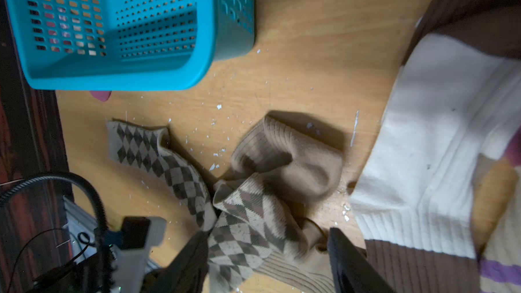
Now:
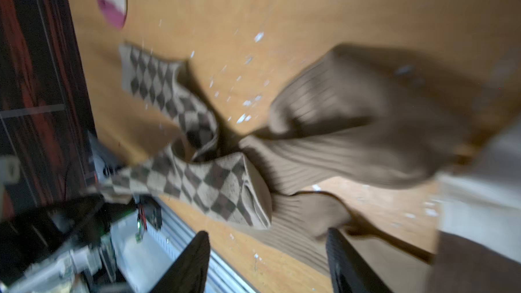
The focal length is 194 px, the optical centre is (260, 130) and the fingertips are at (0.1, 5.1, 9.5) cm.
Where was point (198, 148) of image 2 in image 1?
[183, 199]
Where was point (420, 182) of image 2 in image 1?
[328, 197]
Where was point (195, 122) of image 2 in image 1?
[180, 175]
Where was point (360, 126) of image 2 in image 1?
[286, 165]
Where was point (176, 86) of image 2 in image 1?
[160, 148]
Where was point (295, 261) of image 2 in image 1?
[278, 283]
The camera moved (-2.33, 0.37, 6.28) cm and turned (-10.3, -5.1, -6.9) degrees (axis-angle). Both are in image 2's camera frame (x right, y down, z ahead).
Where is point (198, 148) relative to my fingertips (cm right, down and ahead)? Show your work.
Match in image 1: (183, 199)
Lens distortion: small
With the camera's turn undone = (183, 199) rotated by (10.3, 5.1, 6.9) degrees = (200, 152)
Disparity in y = 152 − 148 = 4 px, too small to triangulate
Estimated depth ≈ 26.2 cm
Right of the camera = (x − centre x) × depth ÷ focal length = (198 − 260) × 26.2 ÷ 194 = -8.4 cm
Down from the camera = (y − centre y) × depth ÷ focal length = (148 − 130) × 26.2 ÷ 194 = 2.4 cm
From the fingertips = (right, down, depth) − fingertips = (-8.4, 2.4, 26.2) − (0.1, 5.1, 9.5) = (-8.5, -2.7, 16.7) cm
Is that point where the fingertips would close? no
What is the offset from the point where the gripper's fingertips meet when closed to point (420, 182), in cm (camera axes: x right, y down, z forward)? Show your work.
Match in image 1: (328, 197)
Lens distortion: small
With the camera's turn undone = (328, 197) rotated by (10.3, 5.1, 6.9) degrees = (338, 170)
Disparity in x = 338 − 420 = -82 px
Pixels from centre = 338 − 260 = 78 px
Depth = (focal length × move right − pixels from centre × move ahead) ÷ disparity = (194 × (-2.33) − 78 × 6.28) ÷ (-82) = (-452.02 − 489.84) ÷ (-82) = -941.86 ÷ (-82) = 11.5 cm
Right of the camera ≈ 9.5 cm
Down from the camera ≈ 2.8 cm
From the fingertips = (right, down, depth) − fingertips = (9.5, 2.8, 11.5) − (0.1, 5.1, 9.5) = (9.4, -2.3, 2.0) cm
Is that point where the fingertips would close? no
